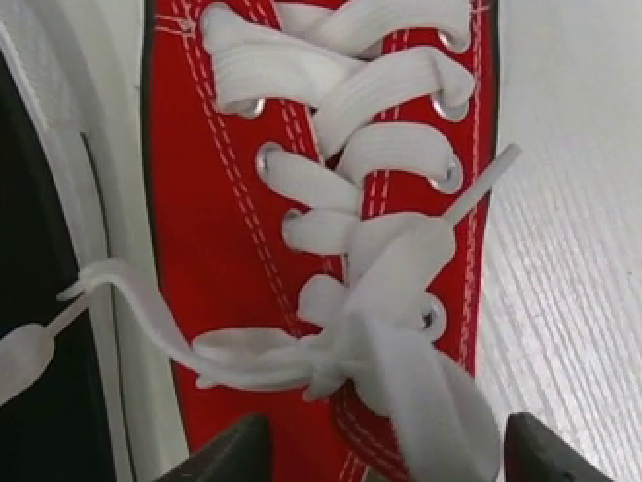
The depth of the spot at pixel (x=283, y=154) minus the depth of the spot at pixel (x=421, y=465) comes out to 5 cm.
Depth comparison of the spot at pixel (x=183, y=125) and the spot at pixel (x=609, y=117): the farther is the spot at pixel (x=609, y=117).
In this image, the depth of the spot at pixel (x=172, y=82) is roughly 17 cm.
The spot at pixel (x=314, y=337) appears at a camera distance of 15 cm.
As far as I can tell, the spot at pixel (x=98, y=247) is 20 cm from the camera.
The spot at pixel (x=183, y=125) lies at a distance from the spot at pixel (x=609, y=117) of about 11 cm.
